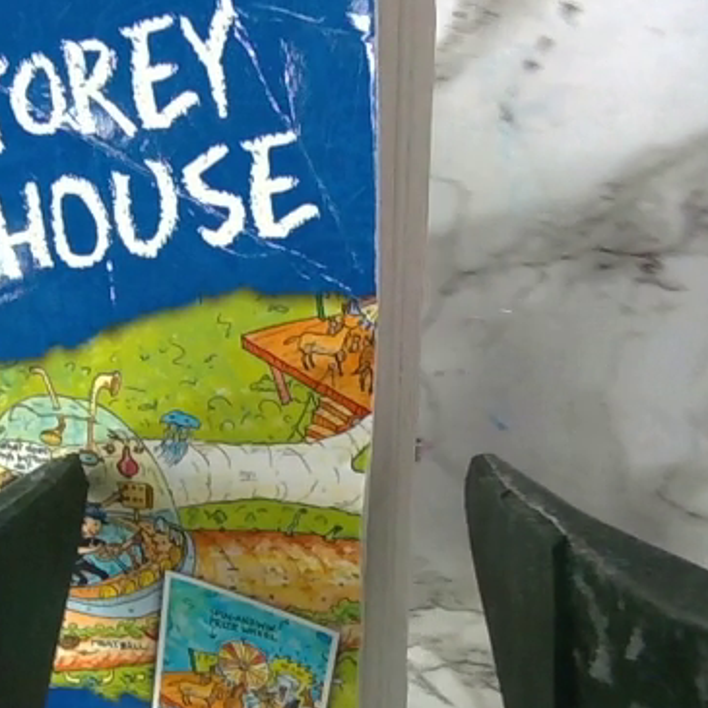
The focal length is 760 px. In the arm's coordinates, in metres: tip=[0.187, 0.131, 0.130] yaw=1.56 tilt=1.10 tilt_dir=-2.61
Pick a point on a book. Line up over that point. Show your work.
Book: pixel (105, 214)
Going straight down, the gripper lands at: (273, 473)
Offset right in the picture ≈ -0.009 m
Offset up in the picture ≈ 0.048 m
Picture right, in the arm's axes = (cos(yaw), sin(yaw)) = (cos(1.56), sin(1.56)) = (0.011, 1.000)
Picture up, in the arm's axes = (-sin(yaw), cos(yaw)) = (-1.000, 0.011)
Move = offset right × picture right + offset up × picture up = -0.009 × (0.011, 1.000) + 0.048 × (-1.000, 0.011) = (-0.048, -0.008) m
New position = tip + move = (0.187, 0.131) + (-0.048, -0.008) = (0.139, 0.123) m
Distance to move = √((-0.048)² + (-0.008)²) = 0.049 m
Lined up to begin with (within 0.02 m)? 0.049 ≥ 0.02, so no
